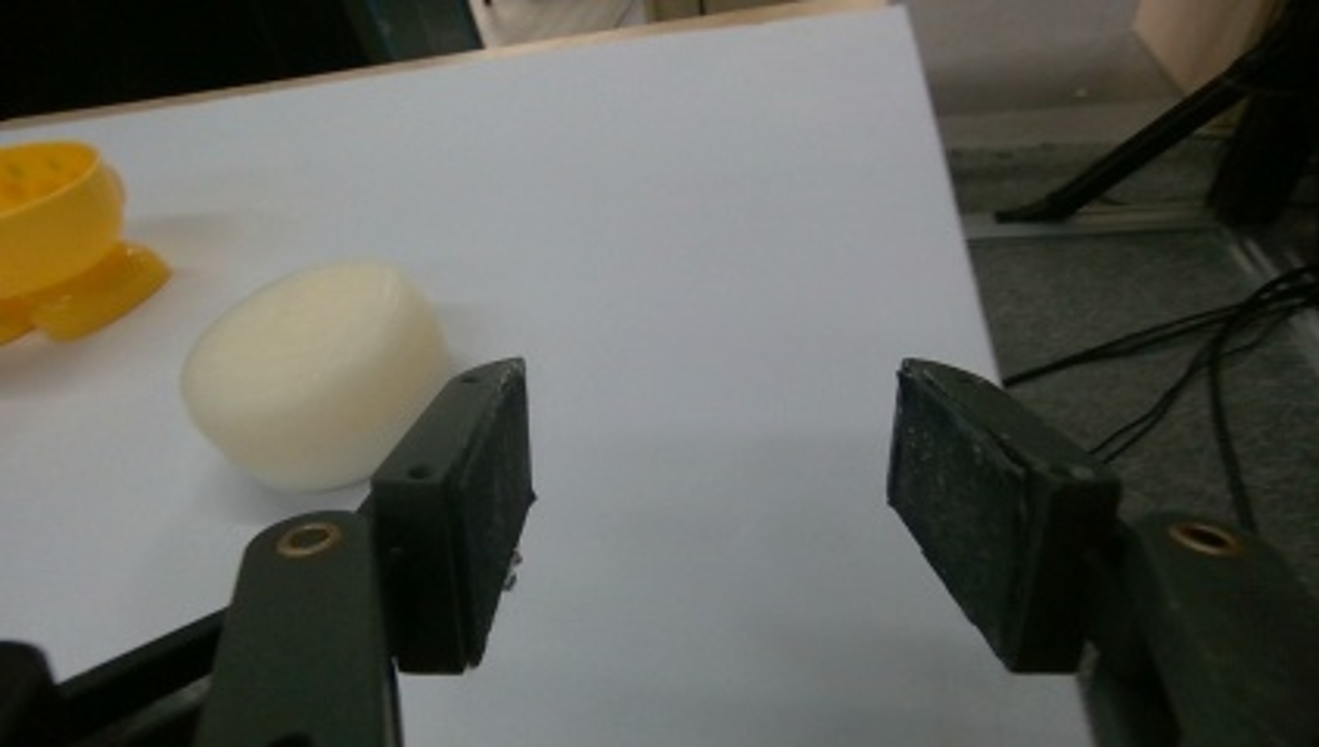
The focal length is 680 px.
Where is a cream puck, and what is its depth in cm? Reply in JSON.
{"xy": [312, 375], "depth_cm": 16.3}
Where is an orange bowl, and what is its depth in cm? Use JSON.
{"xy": [54, 234], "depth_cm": 23.7}
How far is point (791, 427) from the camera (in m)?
0.164
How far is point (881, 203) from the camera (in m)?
0.223
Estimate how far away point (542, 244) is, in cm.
24.8
